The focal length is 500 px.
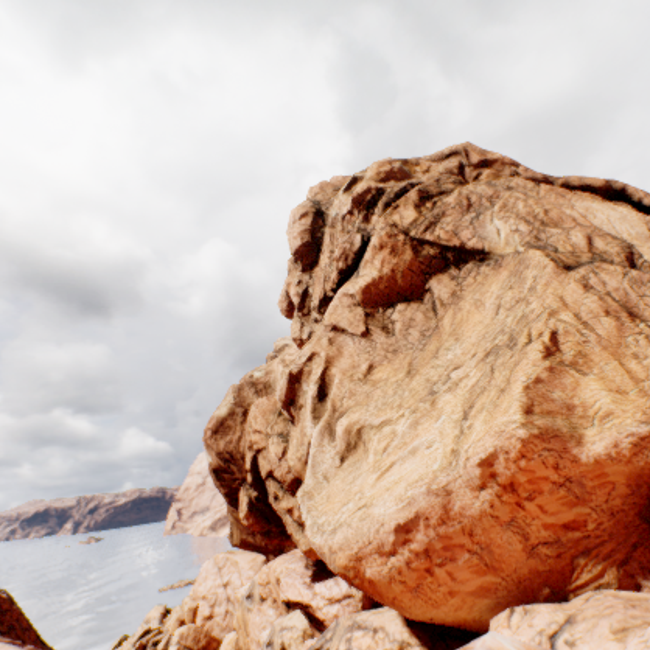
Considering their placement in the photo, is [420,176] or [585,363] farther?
[420,176]

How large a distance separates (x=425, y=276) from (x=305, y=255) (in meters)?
7.42

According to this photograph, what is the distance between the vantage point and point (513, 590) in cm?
1425

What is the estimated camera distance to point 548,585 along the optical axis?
14.1 m

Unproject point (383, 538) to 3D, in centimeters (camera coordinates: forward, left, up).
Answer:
(1419, -173, -622)

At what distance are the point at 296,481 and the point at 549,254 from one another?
49.2ft

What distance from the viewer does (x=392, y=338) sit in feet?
72.2

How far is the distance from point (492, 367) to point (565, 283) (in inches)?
193

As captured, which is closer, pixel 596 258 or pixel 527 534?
pixel 527 534

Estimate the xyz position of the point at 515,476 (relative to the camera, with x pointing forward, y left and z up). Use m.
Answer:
(13.86, -5.50, -4.37)

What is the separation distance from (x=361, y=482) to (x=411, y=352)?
6846mm

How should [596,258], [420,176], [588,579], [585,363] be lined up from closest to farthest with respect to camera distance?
[588,579] < [585,363] < [596,258] < [420,176]

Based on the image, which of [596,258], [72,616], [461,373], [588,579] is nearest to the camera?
[588,579]

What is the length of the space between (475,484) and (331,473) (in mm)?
5538

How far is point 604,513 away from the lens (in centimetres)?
1414

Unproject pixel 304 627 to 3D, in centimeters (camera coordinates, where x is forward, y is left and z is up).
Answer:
(2876, 114, -1772)

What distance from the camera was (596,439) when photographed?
1426 centimetres

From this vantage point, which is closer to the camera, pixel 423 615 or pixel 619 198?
pixel 423 615

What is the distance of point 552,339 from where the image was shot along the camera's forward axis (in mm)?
16642

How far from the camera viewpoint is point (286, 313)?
1399 inches

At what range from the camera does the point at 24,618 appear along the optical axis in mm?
24408

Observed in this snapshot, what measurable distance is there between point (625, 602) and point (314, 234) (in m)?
21.7

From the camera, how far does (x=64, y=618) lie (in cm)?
7797
